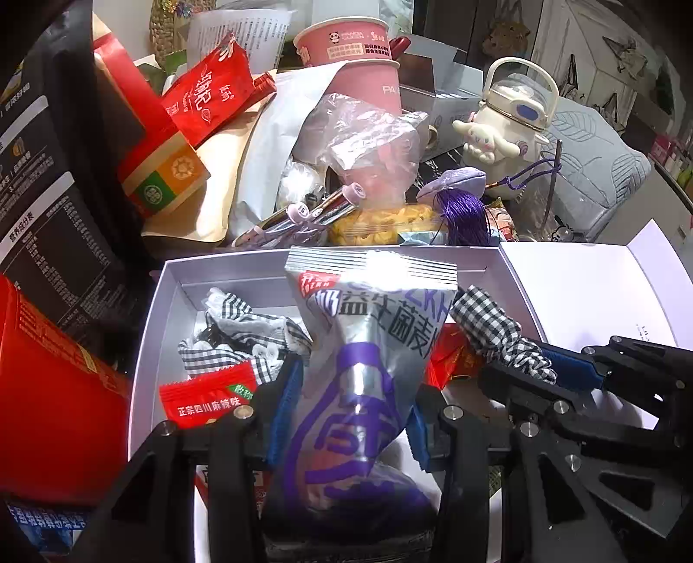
Question: Camera distance of the checked cloth at pixel (x=246, y=334) in centimetres?
Answer: Approximately 14.4 centimetres.

Question: Camera distance of the red sachet at pixel (x=204, y=399) in centimetres?
Answer: Approximately 10.2 centimetres.

Question: Camera distance of the open white box at pixel (x=224, y=271) in centimetres?
Answer: Approximately 14.6 centimetres.

Question: Camera distance of the white kettle toy at pixel (x=507, y=116) in centimetres?
Answer: Approximately 20.7 centimetres.

Question: Camera distance of the red wrapper at pixel (x=449, y=360) in centimetres?
Answer: Approximately 14.4 centimetres.

Question: Camera distance of the point at (x=211, y=266) in centimetres?
Answer: Approximately 14.2 centimetres.

